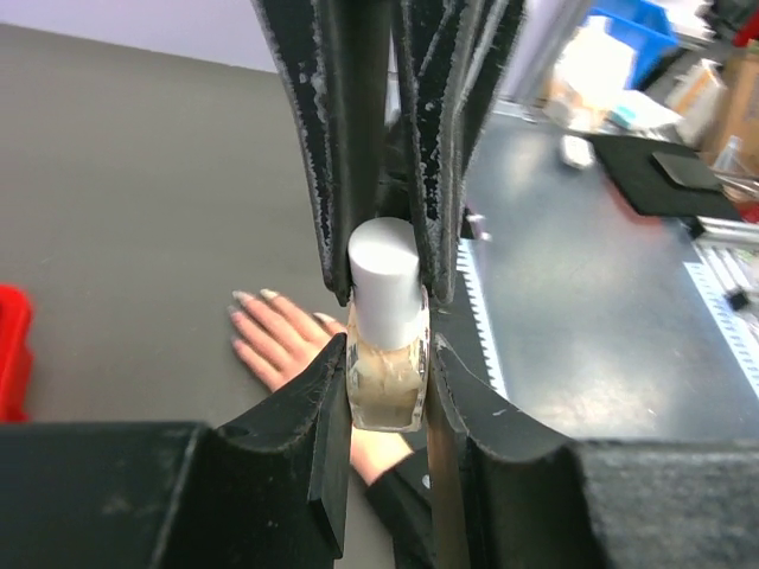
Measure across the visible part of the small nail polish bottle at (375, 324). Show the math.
True size ≈ 2.0 cm
Edge pixels: (347, 324), (428, 325)
Apparent size = √((428 - 347)² + (325 - 324)²) = 81 px
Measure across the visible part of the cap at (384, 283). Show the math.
True size ≈ 1.4 cm
Edge pixels: (354, 286), (419, 280)
Apparent size = √((419 - 354)² + (286 - 280)²) = 65 px
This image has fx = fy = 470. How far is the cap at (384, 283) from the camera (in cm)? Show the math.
Distance = focal length × true size / apparent size = 470 × 1.4 / 65 = 10.1 cm
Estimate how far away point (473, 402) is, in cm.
9.0
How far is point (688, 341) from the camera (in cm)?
57.1
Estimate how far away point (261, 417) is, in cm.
8.2
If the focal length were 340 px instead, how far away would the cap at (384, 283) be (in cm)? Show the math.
Distance = focal length × true size / apparent size = 340 × 1.4 / 65 = 7.3 cm
